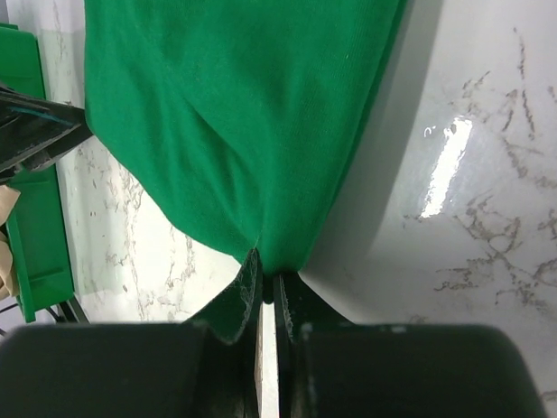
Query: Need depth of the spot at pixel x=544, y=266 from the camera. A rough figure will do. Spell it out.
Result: Eight centimetres
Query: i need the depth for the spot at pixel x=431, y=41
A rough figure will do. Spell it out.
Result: Nine centimetres
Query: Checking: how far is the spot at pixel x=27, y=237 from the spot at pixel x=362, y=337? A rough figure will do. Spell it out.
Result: Fifty-one centimetres
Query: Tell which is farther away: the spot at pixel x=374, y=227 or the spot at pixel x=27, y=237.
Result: The spot at pixel x=27, y=237
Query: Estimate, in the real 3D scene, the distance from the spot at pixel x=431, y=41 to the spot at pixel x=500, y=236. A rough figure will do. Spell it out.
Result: Five centimetres
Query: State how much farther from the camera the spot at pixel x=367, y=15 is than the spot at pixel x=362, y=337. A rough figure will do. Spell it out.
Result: Six centimetres
